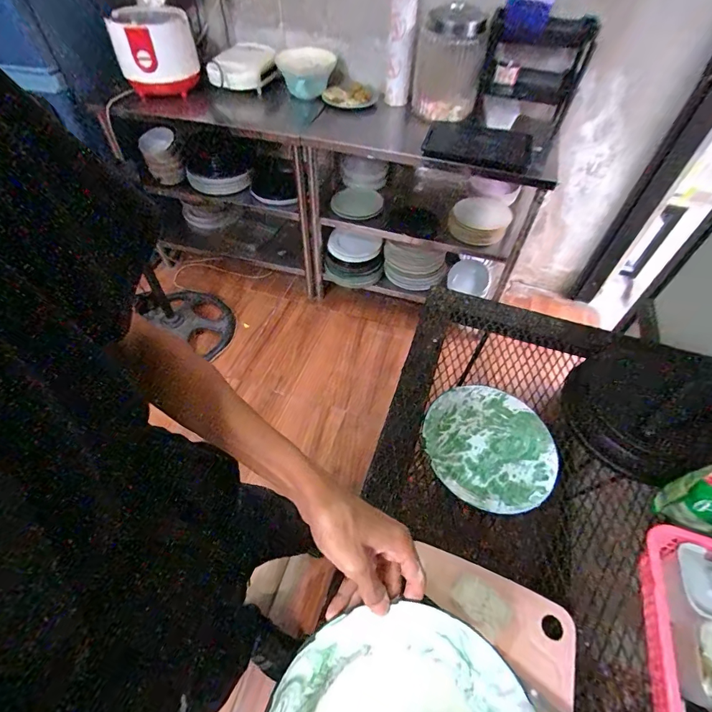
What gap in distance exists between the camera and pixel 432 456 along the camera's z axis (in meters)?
0.609

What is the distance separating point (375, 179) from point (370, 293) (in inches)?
19.12

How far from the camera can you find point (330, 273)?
5.690ft

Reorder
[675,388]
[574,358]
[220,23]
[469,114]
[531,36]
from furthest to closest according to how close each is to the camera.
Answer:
1. [220,23]
2. [469,114]
3. [531,36]
4. [574,358]
5. [675,388]

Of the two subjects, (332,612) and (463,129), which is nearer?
(332,612)

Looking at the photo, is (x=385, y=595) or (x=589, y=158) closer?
(x=385, y=595)

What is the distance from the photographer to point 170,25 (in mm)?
1236

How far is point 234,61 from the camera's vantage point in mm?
1415

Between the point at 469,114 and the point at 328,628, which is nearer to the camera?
the point at 328,628

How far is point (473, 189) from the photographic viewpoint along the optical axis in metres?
1.575

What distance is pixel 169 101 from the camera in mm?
1457

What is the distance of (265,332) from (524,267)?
53.30 inches

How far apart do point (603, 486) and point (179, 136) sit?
5.811 feet

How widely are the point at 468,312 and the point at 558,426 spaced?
0.288 meters

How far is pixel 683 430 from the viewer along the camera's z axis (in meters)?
0.593

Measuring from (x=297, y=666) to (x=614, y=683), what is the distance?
16.24 inches

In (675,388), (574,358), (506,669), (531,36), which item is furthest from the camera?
(531,36)

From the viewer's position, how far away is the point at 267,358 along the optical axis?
1.750 m

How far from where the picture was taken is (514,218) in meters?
1.455

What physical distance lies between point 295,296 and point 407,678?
1.628m

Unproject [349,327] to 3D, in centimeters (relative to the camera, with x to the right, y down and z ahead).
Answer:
(-3.0, -13.1, 177.1)

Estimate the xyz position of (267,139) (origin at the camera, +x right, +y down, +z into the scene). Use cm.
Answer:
(-32.7, -80.4, 145.2)

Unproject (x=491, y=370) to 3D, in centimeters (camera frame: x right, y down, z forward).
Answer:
(25.9, 2.8, 74.7)
